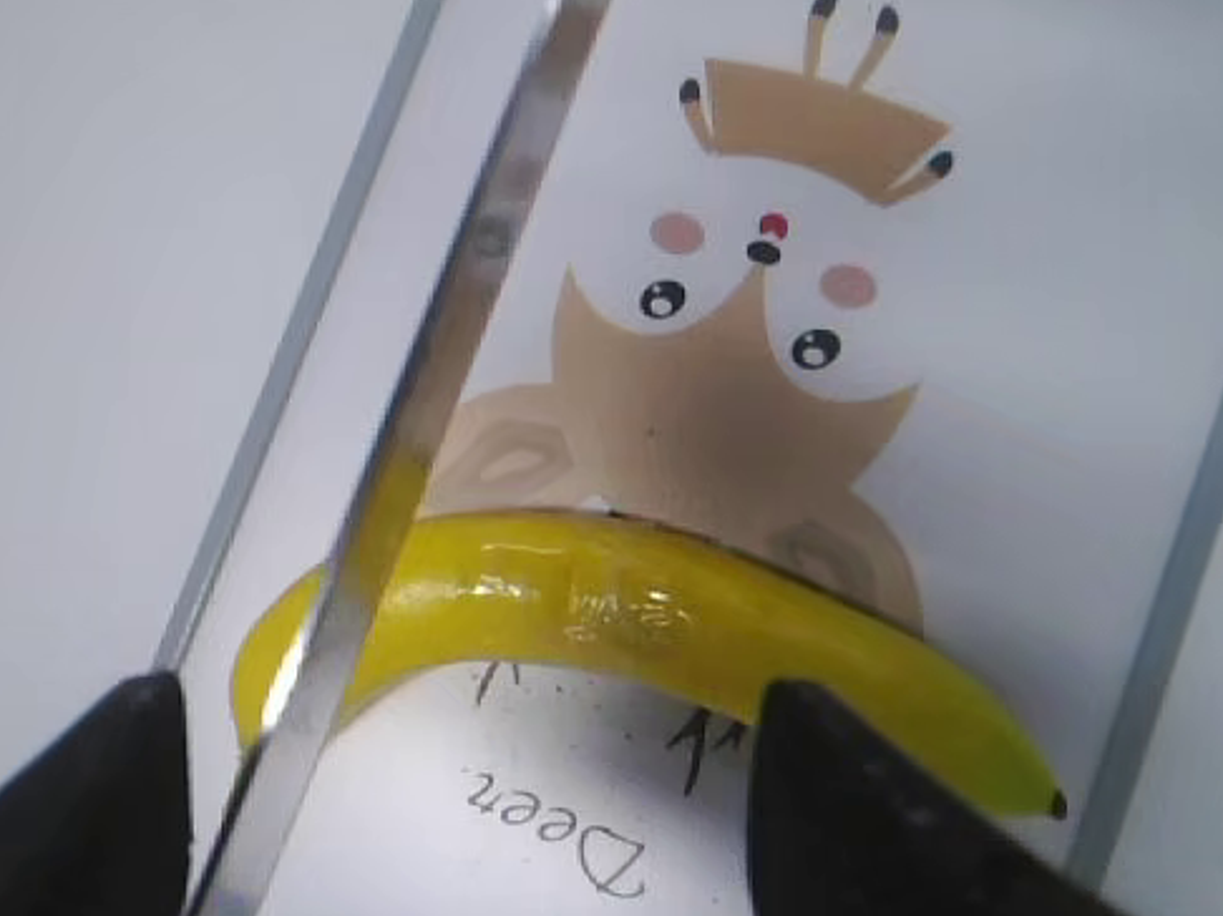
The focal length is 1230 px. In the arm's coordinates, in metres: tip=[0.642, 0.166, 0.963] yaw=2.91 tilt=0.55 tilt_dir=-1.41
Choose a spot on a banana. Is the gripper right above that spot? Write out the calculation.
Banana: at (640, 622)
Going straight down, the gripper lands at: (631, 692)
Gap right in the image ~ 0.005 m
Gap up in the image ~ 0.018 m
Image right, in the arm's axes = (cos(yaw), sin(yaw)) = (cos(2.91), sin(2.91)) = (-0.973, 0.230)
Image up, in the arm's axes = (-sin(yaw), cos(yaw)) = (-0.230, -0.973)
Move = gap right * image right + gap up * image up = 0.005 * (-0.973, 0.230) + 0.018 * (-0.230, -0.973) = (-0.009, -0.016) m
New position = tip + move = (0.642, 0.166) + (-0.009, -0.016) = (0.633, 0.150) m
Length of the move = sqrt((-0.009)**2 + (-0.016)**2) = 0.018 m
Lined up (within 0.02 m)? 0.018 < 0.02, so yes
